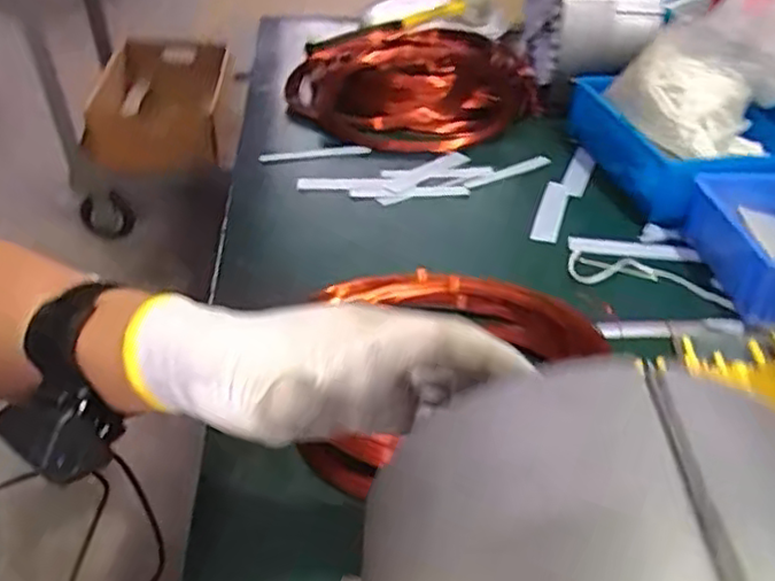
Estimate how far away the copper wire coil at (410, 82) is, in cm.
79.7
